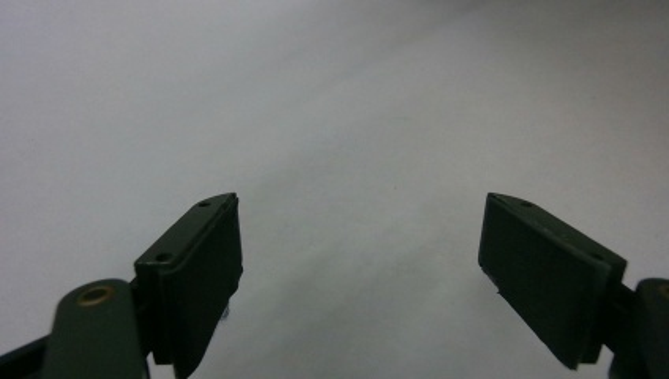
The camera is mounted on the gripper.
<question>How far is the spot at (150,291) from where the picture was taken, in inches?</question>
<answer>2.5 in</answer>
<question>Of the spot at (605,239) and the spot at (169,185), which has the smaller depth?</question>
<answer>the spot at (605,239)</answer>
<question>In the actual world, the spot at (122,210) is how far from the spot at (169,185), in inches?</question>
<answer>0.9 in</answer>
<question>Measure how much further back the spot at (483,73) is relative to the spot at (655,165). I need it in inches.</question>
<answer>1.3 in</answer>
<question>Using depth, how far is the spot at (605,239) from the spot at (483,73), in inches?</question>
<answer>3.6 in</answer>
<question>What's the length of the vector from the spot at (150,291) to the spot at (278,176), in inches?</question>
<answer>3.5 in</answer>
